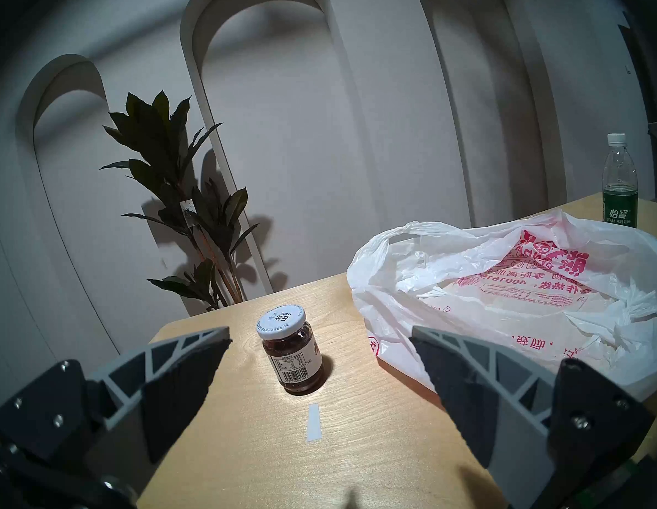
estimated 3D distance, the spot at <103, 133> to the jar at <292, 355>:
1946 millimeters
camera-to-jar at <292, 355> distance:
275 millimeters
more remote of the spot at <299, 20> and the spot at <420, 506>:
the spot at <299, 20>
the spot at <103, 133>/the spot at <249, 506> farther from lens:
the spot at <103, 133>
camera-to-spot at <436, 404> distance:
234 millimeters
real distance the spot at <299, 20> to the spot at <420, 506>:
1963 millimeters
depth reading for the spot at <137, 70>:
1174 millimeters
sensor-to-spot at <258, 91> distance:
1453 millimeters
